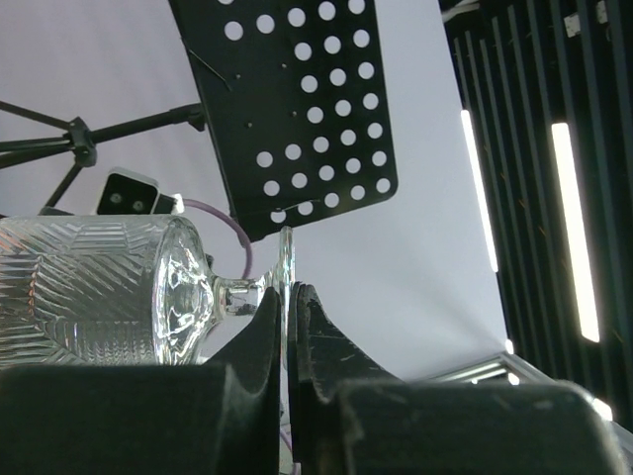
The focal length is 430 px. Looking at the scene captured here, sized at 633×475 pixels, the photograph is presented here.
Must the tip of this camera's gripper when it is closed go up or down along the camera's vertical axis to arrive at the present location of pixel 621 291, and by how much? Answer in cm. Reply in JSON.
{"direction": "down", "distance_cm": 25.0}

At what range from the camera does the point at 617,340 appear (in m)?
2.472

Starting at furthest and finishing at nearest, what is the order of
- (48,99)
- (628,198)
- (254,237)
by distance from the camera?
(628,198) → (48,99) → (254,237)

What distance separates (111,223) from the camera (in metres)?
0.153

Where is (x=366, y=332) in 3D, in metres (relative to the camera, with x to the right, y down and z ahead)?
(0.106, 0.205, 0.928)

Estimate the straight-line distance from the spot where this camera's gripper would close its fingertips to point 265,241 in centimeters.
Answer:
68.0

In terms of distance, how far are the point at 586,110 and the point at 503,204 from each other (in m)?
1.024

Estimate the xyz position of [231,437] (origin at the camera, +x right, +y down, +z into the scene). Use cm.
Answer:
(-0.7, 1.7, 3.6)

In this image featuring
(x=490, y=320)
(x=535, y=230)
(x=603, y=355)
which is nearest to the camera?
(x=490, y=320)

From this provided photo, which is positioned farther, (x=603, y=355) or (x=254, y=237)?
(x=603, y=355)

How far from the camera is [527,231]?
2.867 metres

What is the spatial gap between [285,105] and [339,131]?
0.089m

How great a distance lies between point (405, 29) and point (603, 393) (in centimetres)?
272.1

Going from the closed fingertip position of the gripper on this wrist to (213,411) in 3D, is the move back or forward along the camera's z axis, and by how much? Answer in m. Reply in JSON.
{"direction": "back", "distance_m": 0.118}

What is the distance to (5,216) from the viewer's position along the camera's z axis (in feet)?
2.561

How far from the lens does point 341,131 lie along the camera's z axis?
0.630 m

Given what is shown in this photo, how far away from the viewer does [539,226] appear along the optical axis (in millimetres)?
2730

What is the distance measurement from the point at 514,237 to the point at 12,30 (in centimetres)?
301.8

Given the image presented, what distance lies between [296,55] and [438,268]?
0.552 meters

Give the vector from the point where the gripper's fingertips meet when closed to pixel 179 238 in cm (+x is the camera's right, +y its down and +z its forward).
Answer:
(-4.2, -1.9, 0.6)

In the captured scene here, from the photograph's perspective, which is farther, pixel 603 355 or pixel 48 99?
pixel 603 355

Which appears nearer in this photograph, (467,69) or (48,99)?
(48,99)

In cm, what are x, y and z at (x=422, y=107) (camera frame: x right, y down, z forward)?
(21.2, -26.1, 86.9)

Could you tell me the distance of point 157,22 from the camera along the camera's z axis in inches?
30.99

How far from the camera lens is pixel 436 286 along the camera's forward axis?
0.937 m

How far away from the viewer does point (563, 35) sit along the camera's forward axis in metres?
2.020

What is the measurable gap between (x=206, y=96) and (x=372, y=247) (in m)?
0.478
